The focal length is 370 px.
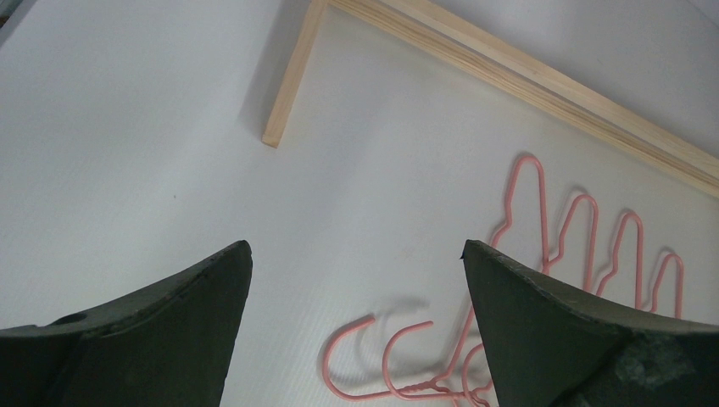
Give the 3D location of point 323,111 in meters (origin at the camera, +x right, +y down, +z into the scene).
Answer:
(-0.030, -0.075, 0.291)

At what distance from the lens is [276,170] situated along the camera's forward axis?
0.27 m

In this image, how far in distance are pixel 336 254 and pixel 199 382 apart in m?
0.18

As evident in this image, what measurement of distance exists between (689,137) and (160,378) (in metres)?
0.60

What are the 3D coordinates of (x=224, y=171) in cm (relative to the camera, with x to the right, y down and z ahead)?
(-9.8, -2.4, 26.1)

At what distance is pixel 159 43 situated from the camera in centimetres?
25.6

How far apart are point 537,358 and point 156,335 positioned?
0.09 m

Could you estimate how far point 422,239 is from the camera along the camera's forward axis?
30.7cm

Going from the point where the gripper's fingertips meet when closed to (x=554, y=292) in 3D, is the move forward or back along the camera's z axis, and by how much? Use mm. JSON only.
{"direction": "back", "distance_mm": 59}

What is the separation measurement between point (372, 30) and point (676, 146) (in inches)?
13.21

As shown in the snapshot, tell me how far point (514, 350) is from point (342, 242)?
7.51 inches

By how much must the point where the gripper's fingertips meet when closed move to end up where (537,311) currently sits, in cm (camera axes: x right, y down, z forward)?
(4.5, 0.8, -6.1)

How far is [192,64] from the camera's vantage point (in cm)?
26.2

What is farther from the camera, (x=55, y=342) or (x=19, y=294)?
(x=19, y=294)

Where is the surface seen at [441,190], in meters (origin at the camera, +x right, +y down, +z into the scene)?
(0.070, -0.013, 0.319)

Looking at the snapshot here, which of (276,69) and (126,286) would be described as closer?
(126,286)

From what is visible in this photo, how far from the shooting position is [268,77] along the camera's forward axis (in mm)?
279

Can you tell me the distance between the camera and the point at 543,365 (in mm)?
86

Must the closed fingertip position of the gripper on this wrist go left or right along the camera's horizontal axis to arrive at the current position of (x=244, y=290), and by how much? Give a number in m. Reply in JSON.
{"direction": "left", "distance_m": 0.044}

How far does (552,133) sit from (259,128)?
0.949ft

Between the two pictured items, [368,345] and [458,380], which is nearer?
[368,345]

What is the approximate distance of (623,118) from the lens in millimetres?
352

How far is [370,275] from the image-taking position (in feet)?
0.94

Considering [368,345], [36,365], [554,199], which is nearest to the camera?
[36,365]

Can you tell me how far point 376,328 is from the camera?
0.933ft

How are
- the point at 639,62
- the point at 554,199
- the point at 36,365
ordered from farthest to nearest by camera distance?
the point at 639,62, the point at 554,199, the point at 36,365

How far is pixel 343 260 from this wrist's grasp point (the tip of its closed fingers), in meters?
0.14
